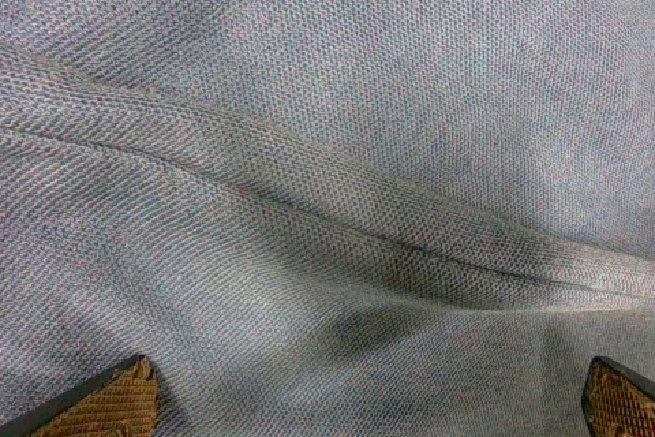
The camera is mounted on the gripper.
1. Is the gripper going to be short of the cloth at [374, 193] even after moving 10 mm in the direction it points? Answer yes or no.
Yes
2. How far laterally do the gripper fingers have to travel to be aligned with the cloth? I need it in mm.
Should be 1 mm to the right.
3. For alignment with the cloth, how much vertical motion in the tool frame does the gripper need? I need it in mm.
Roughly 32 mm up.
